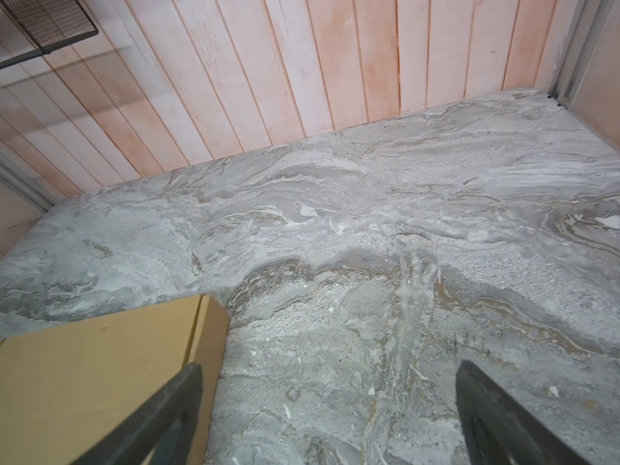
1. What translation, sideways and vertical only, points the jaws at the box located at (63,380), in m?
Left 0.265 m / down 0.162 m.
2. If the end effector travels 0.06 m straight along where it's pointed, does it stop short of the box located at (63,380)? Reply YES or NO.
YES.
